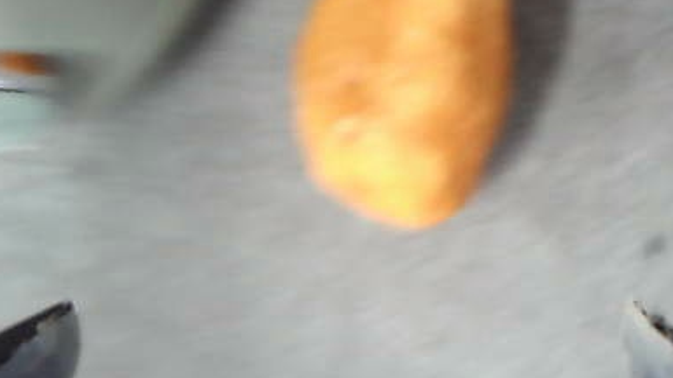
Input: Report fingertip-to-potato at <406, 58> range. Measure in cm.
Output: 9.6
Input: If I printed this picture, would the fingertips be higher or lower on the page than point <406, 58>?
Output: lower
